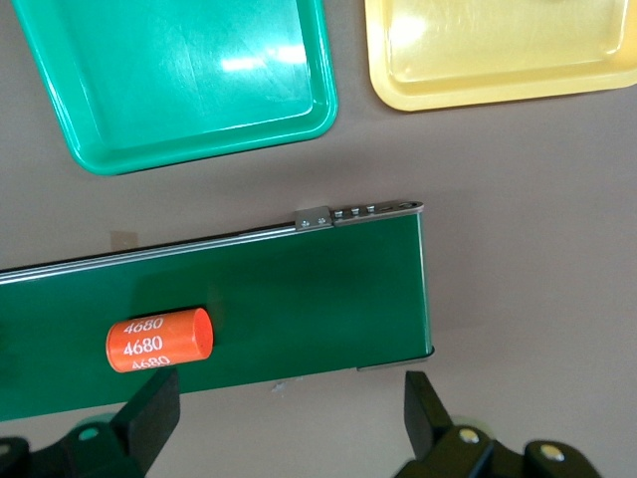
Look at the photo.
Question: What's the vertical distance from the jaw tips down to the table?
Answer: 10.1 in

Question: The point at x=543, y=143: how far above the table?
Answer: 0.0 in

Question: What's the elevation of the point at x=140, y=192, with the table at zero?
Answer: 0.0 in

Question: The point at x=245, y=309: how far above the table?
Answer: 2.7 in

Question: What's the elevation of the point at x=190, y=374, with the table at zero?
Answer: 2.8 in

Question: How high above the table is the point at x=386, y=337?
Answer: 2.7 in

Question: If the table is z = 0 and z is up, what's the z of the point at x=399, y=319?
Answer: 2.7 in

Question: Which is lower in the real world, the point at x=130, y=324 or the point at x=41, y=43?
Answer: The point at x=41, y=43

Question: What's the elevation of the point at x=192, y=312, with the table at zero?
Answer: 3.2 in

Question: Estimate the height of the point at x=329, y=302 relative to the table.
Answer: 2.7 in

